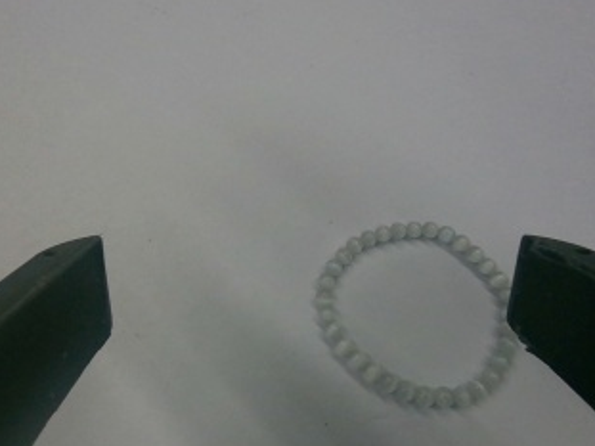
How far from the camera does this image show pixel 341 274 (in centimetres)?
14.8

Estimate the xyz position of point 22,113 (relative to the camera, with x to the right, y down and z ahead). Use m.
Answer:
(-0.125, -0.049, 0.180)

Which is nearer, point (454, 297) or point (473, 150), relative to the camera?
point (454, 297)

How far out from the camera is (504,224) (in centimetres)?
15.7

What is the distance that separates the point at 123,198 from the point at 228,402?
8.7 centimetres

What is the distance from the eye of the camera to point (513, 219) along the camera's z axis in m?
0.16

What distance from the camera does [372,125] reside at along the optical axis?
0.18 meters

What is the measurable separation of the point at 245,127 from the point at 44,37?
0.398ft

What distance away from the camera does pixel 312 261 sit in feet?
0.49

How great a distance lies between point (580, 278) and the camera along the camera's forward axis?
0.08 m

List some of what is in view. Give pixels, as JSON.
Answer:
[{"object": "pale beaded bracelet", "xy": [412, 314]}]

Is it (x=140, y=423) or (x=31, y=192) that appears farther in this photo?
(x=31, y=192)

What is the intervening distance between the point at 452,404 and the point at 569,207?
0.09 metres

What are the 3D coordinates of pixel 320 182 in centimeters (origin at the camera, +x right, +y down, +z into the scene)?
(0.9, -1.6, 16.4)

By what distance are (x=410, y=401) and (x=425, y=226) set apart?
5.9cm

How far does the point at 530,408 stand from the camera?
5.13 inches

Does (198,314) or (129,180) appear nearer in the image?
(198,314)

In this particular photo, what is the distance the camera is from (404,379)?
133 mm
